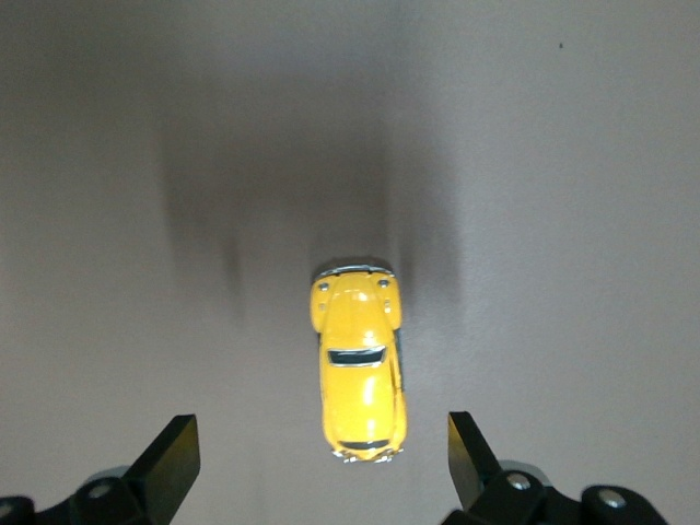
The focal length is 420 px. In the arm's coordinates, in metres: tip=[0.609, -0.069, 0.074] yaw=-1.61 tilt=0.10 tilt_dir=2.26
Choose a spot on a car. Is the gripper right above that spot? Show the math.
Car: at (358, 366)
Spot straight below the gripper: (333, 382)
Error right in the image ≈ 0.012 m
Error up in the image ≈ 0.008 m
Image right, in the arm's axes = (cos(yaw), sin(yaw)) = (cos(-1.61), sin(-1.61)) = (-0.039, -0.999)
Image up, in the arm's axes = (-sin(yaw), cos(yaw)) = (0.999, -0.039)
Move = error right × image right + error up × image up = 0.012 × (-0.039, -0.999) + 0.008 × (0.999, -0.039) = (0.008, -0.012) m
New position = tip + move = (0.609, -0.069) + (0.008, -0.012) = (0.617, -0.081) m
Length of the move = √(0.008² + (-0.012)²) = 0.014 m
Lined up (within 0.02 m)? 0.014 < 0.02, so yes
